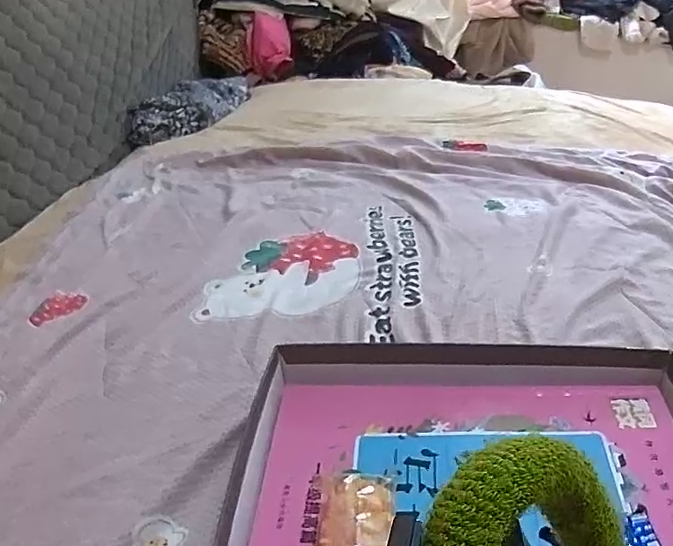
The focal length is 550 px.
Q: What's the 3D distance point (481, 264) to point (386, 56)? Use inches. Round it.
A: 59
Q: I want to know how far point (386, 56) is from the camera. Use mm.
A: 1818
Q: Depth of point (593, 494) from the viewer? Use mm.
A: 113
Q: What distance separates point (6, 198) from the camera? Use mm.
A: 803
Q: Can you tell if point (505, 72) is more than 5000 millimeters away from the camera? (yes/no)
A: no
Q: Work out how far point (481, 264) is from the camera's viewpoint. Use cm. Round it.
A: 53
